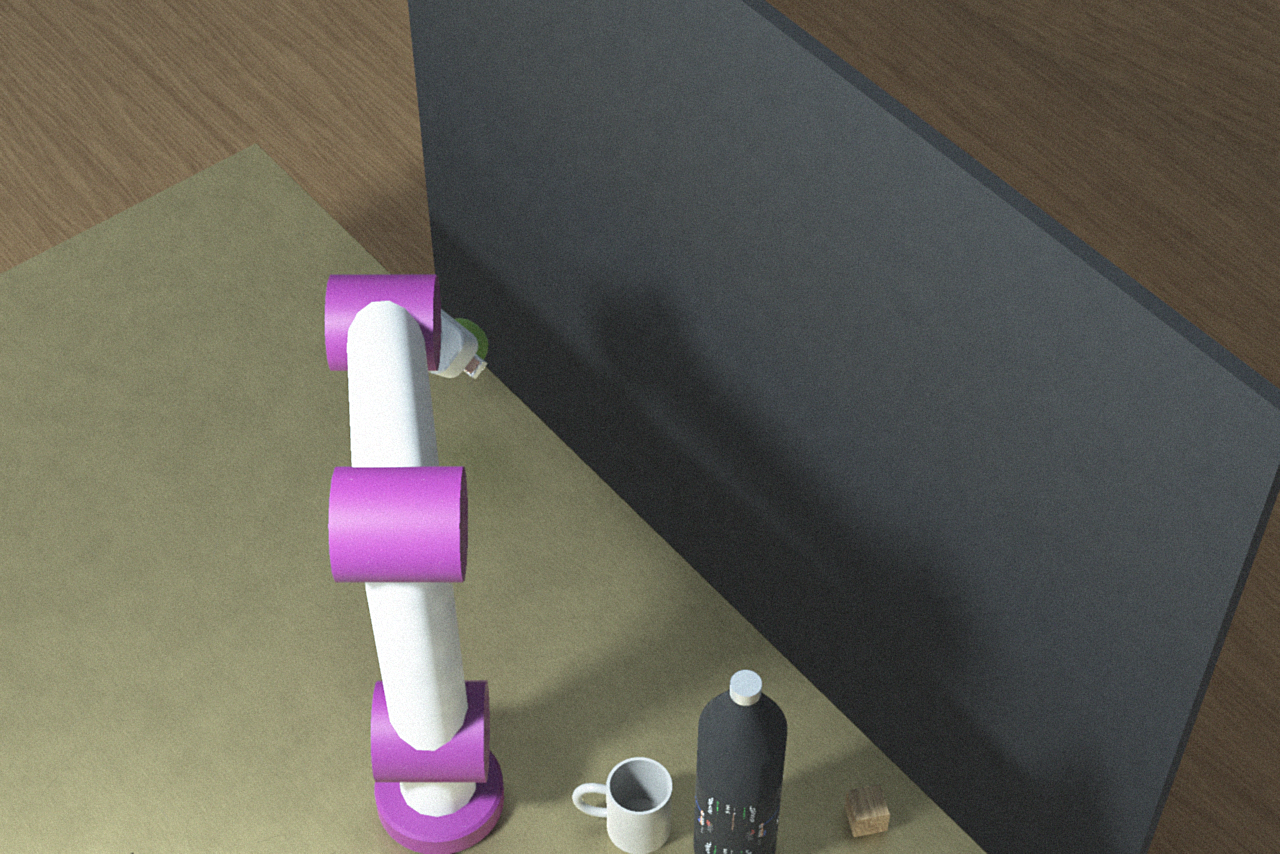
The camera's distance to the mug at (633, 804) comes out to 2.37 m.
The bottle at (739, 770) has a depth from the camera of 2.14 m.
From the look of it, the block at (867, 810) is 2.32 m from the camera.
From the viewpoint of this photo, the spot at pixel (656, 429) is 3.13 m away.
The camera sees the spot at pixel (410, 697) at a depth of 2.13 m.
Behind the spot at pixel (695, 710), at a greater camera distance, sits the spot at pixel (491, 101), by 0.58 m.
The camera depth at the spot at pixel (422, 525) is 1.91 m.
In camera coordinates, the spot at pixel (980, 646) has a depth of 2.69 m.
